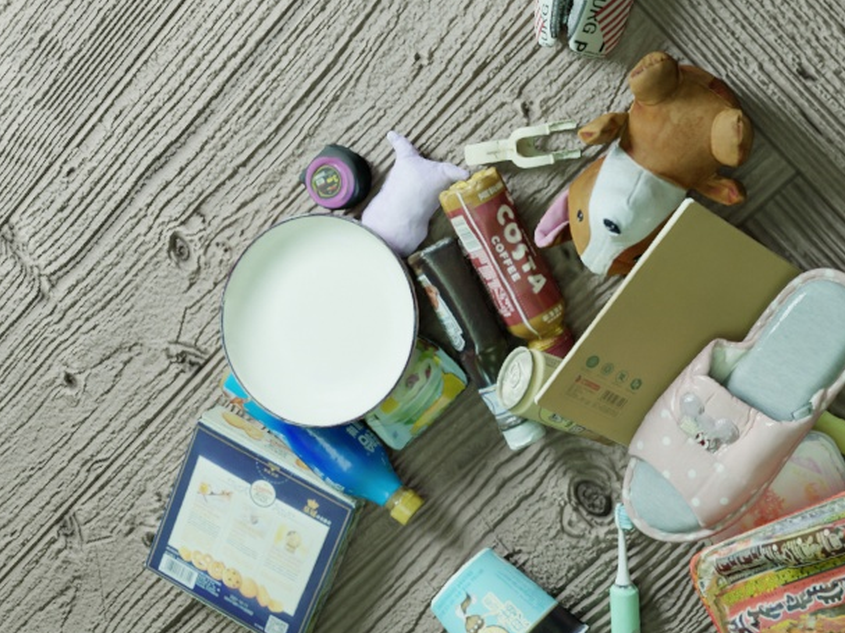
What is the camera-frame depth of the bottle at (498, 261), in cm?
110.8
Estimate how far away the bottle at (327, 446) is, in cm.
119.7
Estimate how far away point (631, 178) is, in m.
0.97
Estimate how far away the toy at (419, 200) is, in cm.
114.2
